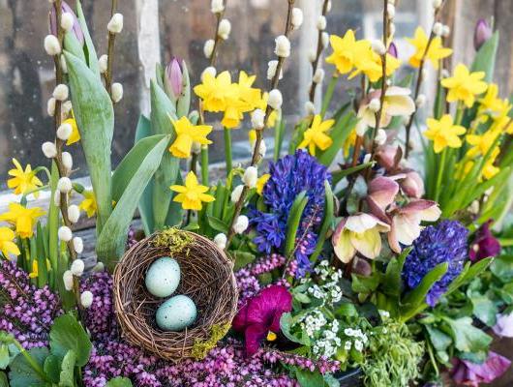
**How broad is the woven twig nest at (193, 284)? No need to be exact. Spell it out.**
Four inches

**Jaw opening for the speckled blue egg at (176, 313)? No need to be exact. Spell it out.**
One inch

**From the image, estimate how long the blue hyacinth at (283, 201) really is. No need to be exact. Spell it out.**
Five inches

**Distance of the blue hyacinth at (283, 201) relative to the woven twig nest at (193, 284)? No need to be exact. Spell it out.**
Five inches

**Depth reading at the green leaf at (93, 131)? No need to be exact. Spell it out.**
Thirty-five inches

